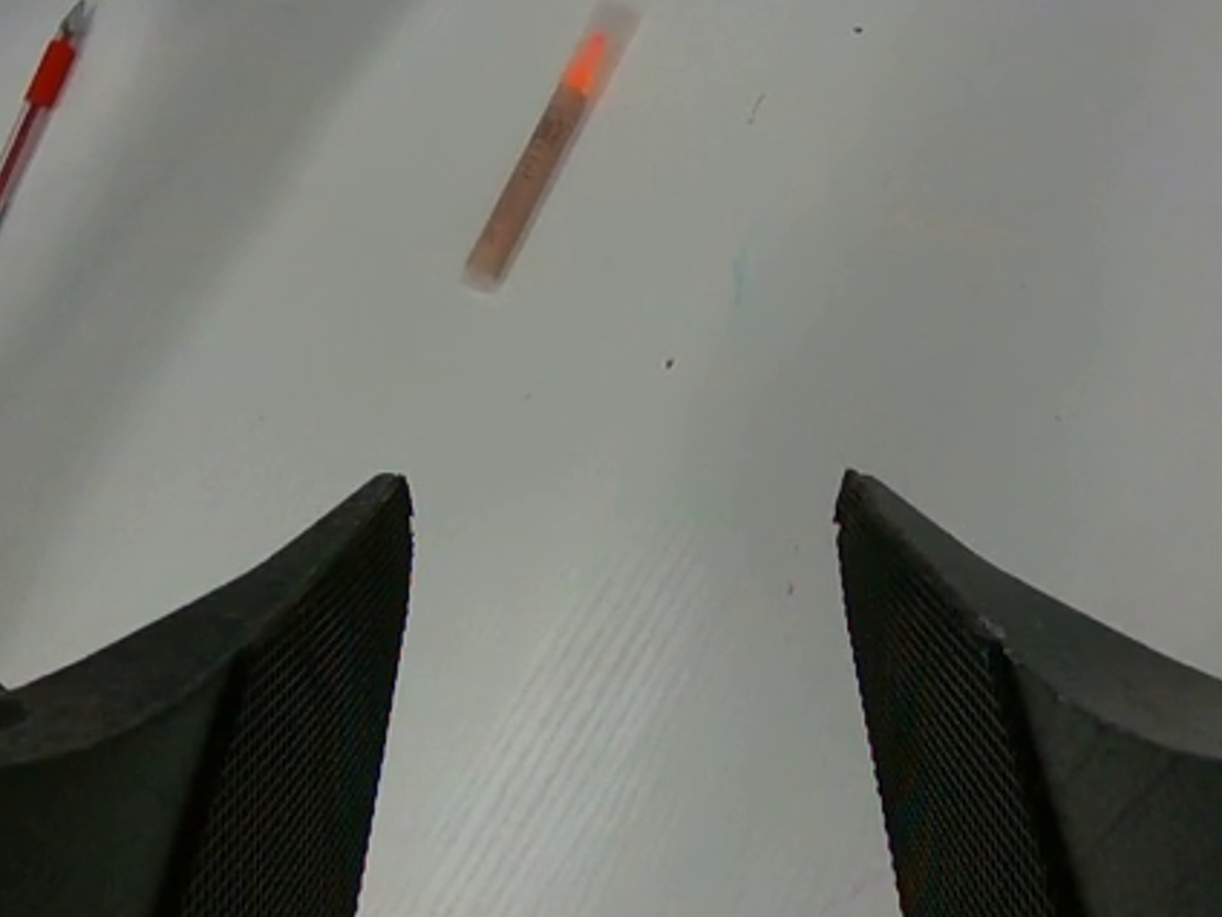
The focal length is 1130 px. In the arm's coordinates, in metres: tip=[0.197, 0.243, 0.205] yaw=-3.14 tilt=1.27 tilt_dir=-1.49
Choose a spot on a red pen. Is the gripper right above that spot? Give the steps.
Red pen: at (59, 56)
Going straight down, the gripper lands at: (799, 674)
Gap right in the image ≈ -0.302 m
Gap up in the image ≈ 0.268 m
Image right, in the arm's axes = (cos(yaw), sin(yaw)) = (cos(-3.14), sin(-3.14)) = (-1.000, -0.002)
Image up, in the arm's axes = (-sin(yaw), cos(yaw)) = (0.002, -1.000)
Move = gap right × image right + gap up × image up = -0.302 × (-1.000, -0.002) + 0.268 × (0.002, -1.000) = (0.303, -0.267) m
New position = tip + move = (0.197, 0.243) + (0.303, -0.267) = (0.500, -0.024) m
Distance to move = √(0.303² + (-0.267)²) = 0.404 m
Lined up (within 0.02 m)? 0.404 ≥ 0.02, so no
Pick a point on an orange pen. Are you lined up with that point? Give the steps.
Orange pen: at (612, 27)
Going straight down, the gripper lands at: (799, 674)
Gap right in the image ≈ -0.053 m
Gap up in the image ≈ 0.234 m
Image right, in the arm's axes = (cos(yaw), sin(yaw)) = (cos(-3.14), sin(-3.14)) = (-1.000, -0.002)
Image up, in the arm's axes = (-sin(yaw), cos(yaw)) = (0.002, -1.000)
Move = gap right × image right + gap up × image up = -0.053 × (-1.000, -0.002) + 0.234 × (0.002, -1.000) = (0.053, -0.234) m
New position = tip + move = (0.197, 0.243) + (0.053, -0.234) = (0.250, 0.009) m
Distance to move = √(0.053² + (-0.234)²) = 0.240 m
Lined up (within 0.02 m)? 0.240 ≥ 0.02, so no
